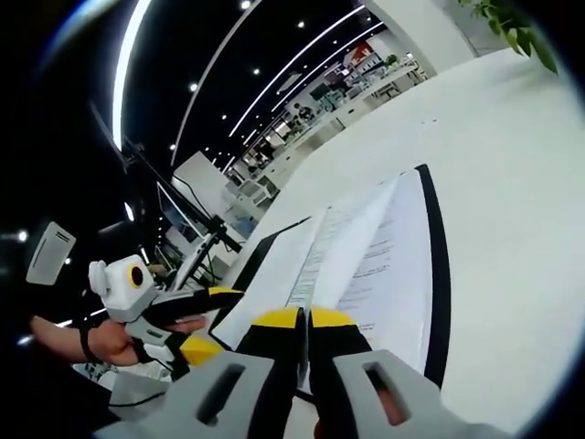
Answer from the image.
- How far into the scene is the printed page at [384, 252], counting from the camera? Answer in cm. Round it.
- 19 cm
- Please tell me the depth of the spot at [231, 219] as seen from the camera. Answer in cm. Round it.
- 418 cm
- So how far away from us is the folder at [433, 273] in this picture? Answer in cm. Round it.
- 13 cm
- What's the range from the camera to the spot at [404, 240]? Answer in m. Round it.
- 0.18 m
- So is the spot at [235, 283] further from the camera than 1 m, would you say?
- No
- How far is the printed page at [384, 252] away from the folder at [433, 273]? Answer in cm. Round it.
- 6 cm
